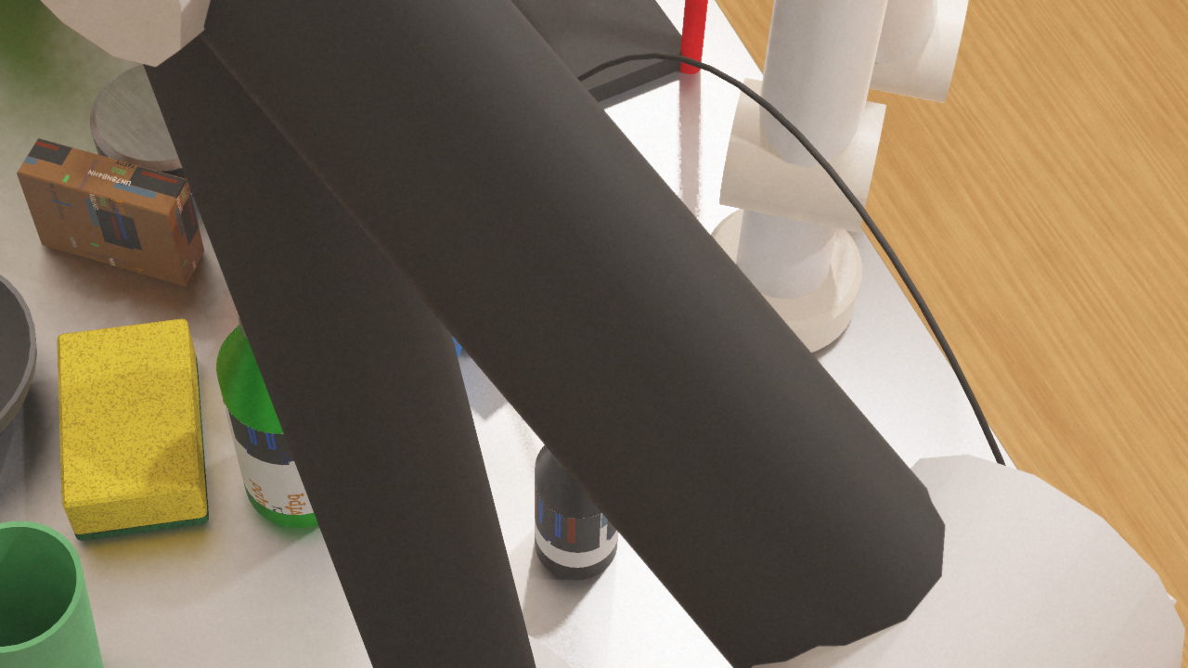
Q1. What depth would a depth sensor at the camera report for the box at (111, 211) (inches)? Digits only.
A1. 43.7

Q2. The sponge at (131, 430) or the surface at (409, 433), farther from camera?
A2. sponge at (131, 430)

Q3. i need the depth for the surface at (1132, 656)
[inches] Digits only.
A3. 18.4

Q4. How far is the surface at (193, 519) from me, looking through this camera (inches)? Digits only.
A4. 41.8

